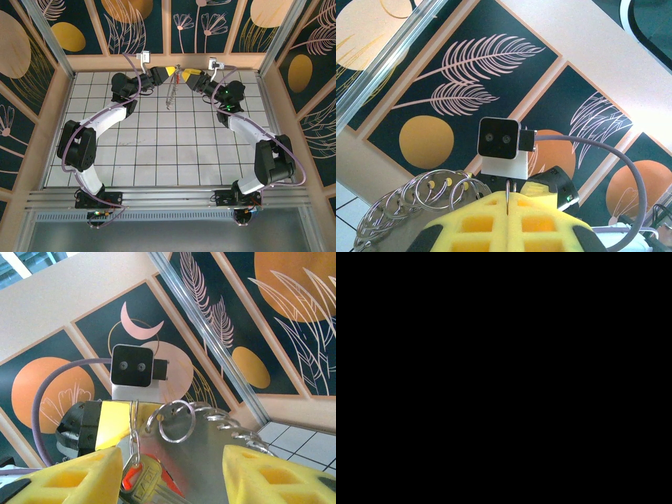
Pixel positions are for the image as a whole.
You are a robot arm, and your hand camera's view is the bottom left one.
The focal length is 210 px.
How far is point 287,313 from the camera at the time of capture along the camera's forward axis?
0.486 meters

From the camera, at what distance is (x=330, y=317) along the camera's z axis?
0.409 m

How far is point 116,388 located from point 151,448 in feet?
0.366

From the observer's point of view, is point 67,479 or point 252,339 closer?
point 67,479

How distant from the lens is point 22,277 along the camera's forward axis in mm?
2367

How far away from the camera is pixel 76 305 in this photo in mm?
734

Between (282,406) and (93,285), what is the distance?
802mm

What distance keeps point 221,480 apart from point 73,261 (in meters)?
0.868

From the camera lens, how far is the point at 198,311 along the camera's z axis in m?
0.799

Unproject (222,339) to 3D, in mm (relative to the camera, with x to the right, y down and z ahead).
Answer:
(209, -157, 788)

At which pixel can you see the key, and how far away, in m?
(141,478), 0.114 m

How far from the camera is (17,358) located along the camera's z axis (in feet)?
2.253

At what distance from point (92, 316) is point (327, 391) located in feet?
2.498

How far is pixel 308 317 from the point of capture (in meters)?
0.448

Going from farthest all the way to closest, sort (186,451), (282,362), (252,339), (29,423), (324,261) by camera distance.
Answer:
1. (29,423)
2. (252,339)
3. (282,362)
4. (324,261)
5. (186,451)

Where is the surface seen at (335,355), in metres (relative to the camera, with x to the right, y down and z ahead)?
(0.367, -0.053, 0.448)

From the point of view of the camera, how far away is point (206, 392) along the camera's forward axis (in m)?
0.825

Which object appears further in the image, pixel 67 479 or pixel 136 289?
pixel 136 289
